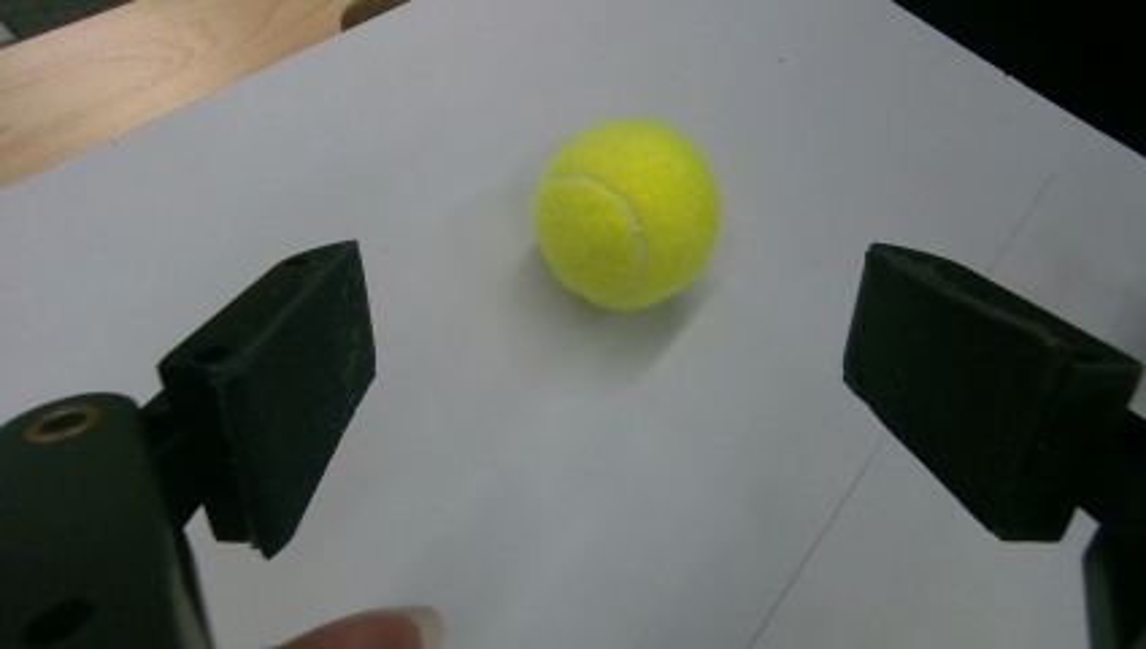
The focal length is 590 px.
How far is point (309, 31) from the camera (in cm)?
31.0
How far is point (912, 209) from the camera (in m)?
0.287
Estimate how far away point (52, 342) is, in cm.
19.4
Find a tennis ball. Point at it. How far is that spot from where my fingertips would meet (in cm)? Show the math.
Where the fingertips would meet: pixel (598, 299), depth ≈ 10.8 cm
Tennis ball: pixel (625, 204), depth ≈ 18.5 cm
Ahead = object depth - fingertip depth = 18.5 - 10.8 = 7.7 cm
Right of the fingertips ≈ 1.2 cm
Down from the fingertips ≈ -3.3 cm
Total distance = √(ahead² + right² + down²) = √(7.7² + 1.2² + (-3.3)²) = 8.5 cm
